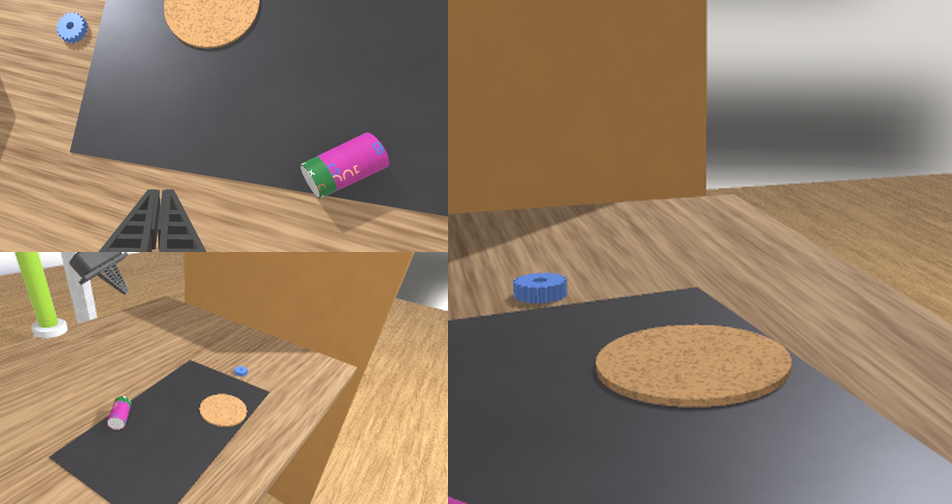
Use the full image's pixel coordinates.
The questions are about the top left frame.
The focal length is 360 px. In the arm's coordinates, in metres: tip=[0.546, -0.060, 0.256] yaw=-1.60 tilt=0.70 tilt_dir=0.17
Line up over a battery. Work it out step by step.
Battery: at (344, 165)
Where the gripper would land if lowered straight down: (215, 207)
Offset right in the picture ≈ 0.108 m
Offset up in the picture ≈ 0.034 m
Picture right, in the arm's axes = (cos(yaw), sin(yaw)) = (cos(-1.60), sin(-1.60)) = (-0.029, -1.000)
Picture up, in the arm's axes = (-sin(yaw), cos(yaw)) = (1.000, -0.029)
Move = offset right × picture right + offset up × picture up = 0.108 × (-0.029, -1.000) + 0.034 × (1.000, -0.029) = (0.031, -0.109) m
Goal = tip + move = (0.546, -0.060) + (0.031, -0.109) = (0.577, -0.169) m
Length of the move = √(0.031² + (-0.109)²) = 0.113 m
Lined up before moving (within 0.02 m)? 0.113 ≥ 0.02, so no
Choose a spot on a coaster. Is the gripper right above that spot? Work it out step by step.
Coaster: at (211, 4)
Where the gripper would land if lowered straight down: (215, 207)
Offset right in the picture ≈ -0.001 m
Offset up in the picture ≈ 0.208 m
Picture right, in the arm's axes = (cos(yaw), sin(yaw)) = (cos(-1.60), sin(-1.60)) = (-0.029, -1.000)
Picture up, in the arm's axes = (-sin(yaw), cos(yaw)) = (1.000, -0.029)
Move = offset right × picture right + offset up × picture up = -0.001 × (-0.029, -1.000) + 0.208 × (1.000, -0.029) = (0.208, -0.005) m
Goal = tip + move = (0.546, -0.060) + (0.208, -0.005) = (0.754, -0.065) m
Length of the move = √(0.208² + (-0.005)²) = 0.208 m
Lined up (within 0.02 m)? 0.208 ≥ 0.02, so no
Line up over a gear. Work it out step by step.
Gear: at (70, 23)
Where the gripper would land if lowered straight down: (215, 207)
Offset right in the picture ≈ -0.160 m
Offset up in the picture ≈ 0.201 m
Picture right, in the arm's axes = (cos(yaw), sin(yaw)) = (cos(-1.60), sin(-1.60)) = (-0.029, -1.000)
Picture up, in the arm's axes = (-sin(yaw), cos(yaw)) = (1.000, -0.029)
Move = offset right × picture right + offset up × picture up = -0.160 × (-0.029, -1.000) + 0.201 × (1.000, -0.029) = (0.206, 0.154) m
Goal = tip + move = (0.546, -0.060) + (0.206, 0.154) = (0.752, 0.094) m
Length of the move = √(0.206² + 0.154²) = 0.257 m
Lined up before moving (within 0.02 m)? 0.257 ≥ 0.02, so no
